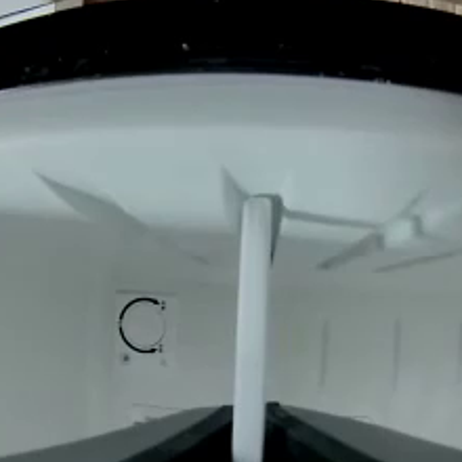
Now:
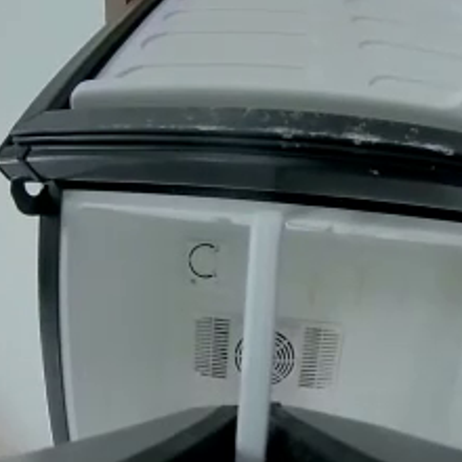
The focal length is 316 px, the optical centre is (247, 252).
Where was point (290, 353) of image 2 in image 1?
out of view
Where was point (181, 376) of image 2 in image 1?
out of view
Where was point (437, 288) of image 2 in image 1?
out of view
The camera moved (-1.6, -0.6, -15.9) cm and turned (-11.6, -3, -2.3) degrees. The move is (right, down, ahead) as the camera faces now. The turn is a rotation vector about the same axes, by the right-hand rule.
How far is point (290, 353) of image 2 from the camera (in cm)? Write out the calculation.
Match in image 1: out of view, so can't triangulate
Estimated depth ≈ 41.6 cm
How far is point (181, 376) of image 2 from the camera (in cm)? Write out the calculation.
Match in image 1: out of view, so can't triangulate
Estimated depth ≈ 43.4 cm
